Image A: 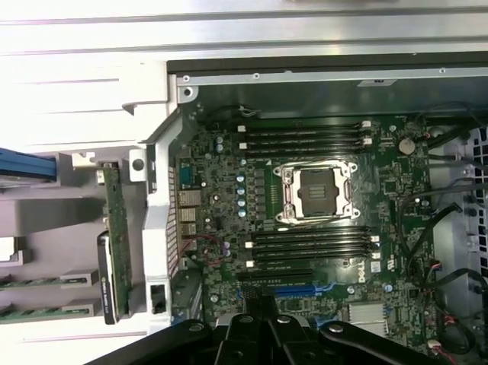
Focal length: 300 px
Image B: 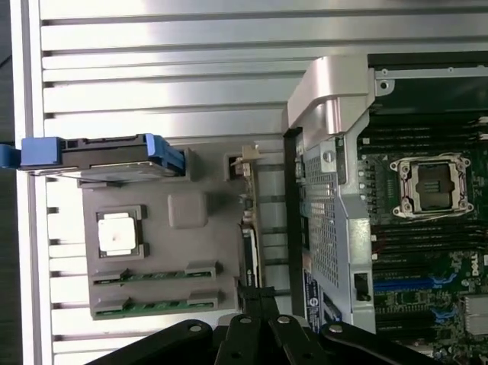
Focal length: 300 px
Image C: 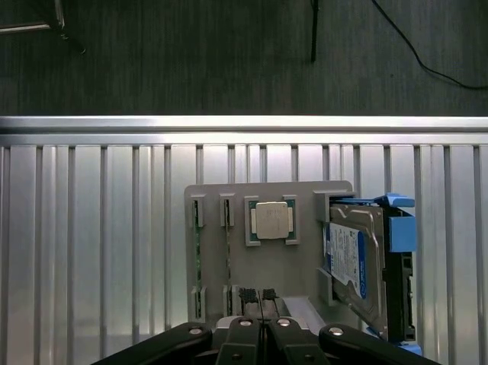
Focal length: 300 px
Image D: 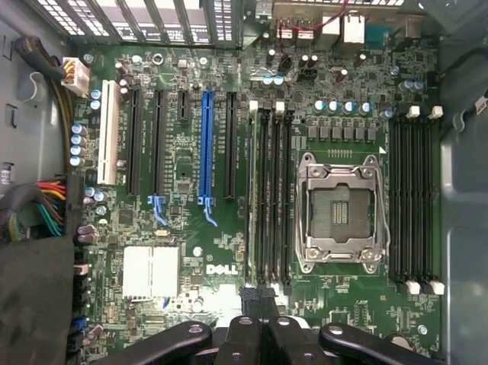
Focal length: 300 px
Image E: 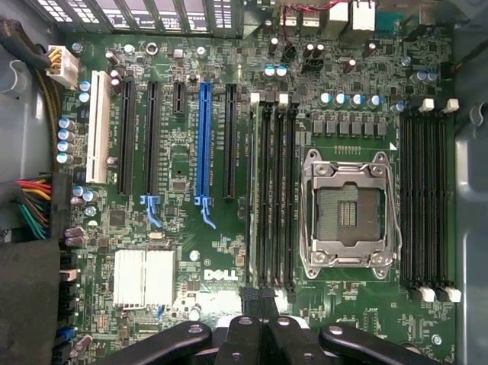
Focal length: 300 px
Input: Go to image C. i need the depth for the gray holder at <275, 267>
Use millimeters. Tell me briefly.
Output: Depth: 366 mm.
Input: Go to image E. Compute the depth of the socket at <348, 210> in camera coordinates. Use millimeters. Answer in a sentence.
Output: Its depth is about 242 mm.
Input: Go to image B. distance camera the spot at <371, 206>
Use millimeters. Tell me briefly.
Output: About 365 mm.
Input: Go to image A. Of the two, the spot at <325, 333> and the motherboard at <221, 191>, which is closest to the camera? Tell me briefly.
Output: Should be the spot at <325, 333>.
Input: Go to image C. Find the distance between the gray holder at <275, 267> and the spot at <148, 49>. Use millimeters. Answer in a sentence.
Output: They're about 1174 mm apart.
